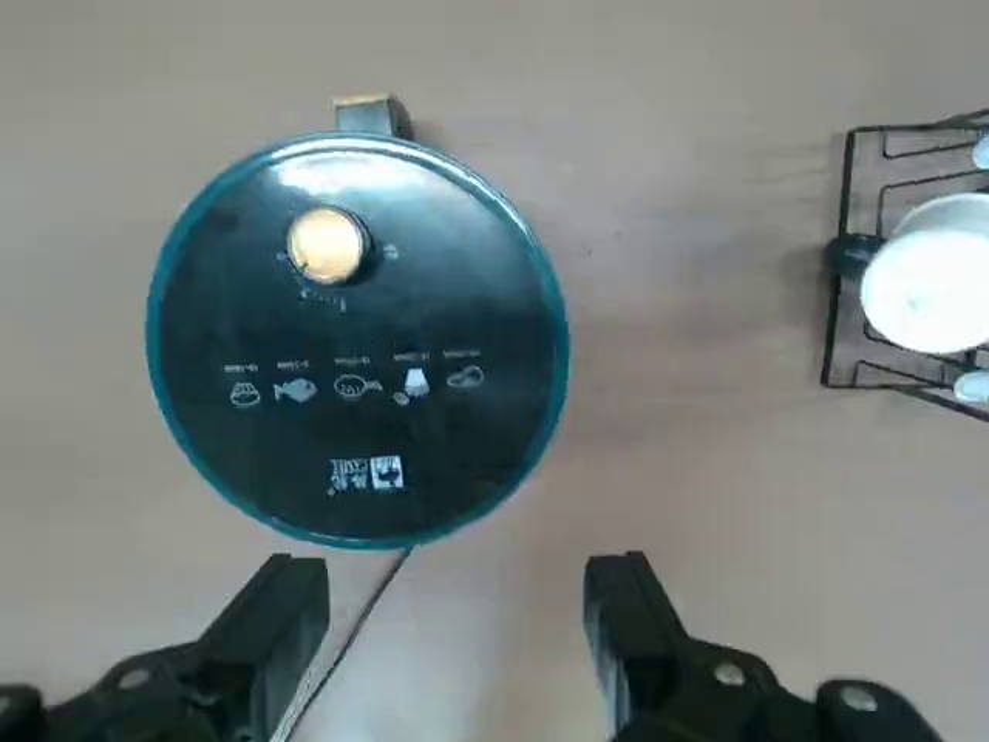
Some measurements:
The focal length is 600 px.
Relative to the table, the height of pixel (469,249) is 25.7 centimetres.
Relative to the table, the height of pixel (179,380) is 25.8 centimetres.
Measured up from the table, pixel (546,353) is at 25.7 centimetres.
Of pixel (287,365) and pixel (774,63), pixel (287,365) is higher.
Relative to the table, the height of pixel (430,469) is 25.9 centimetres.
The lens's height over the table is 54.3 centimetres.
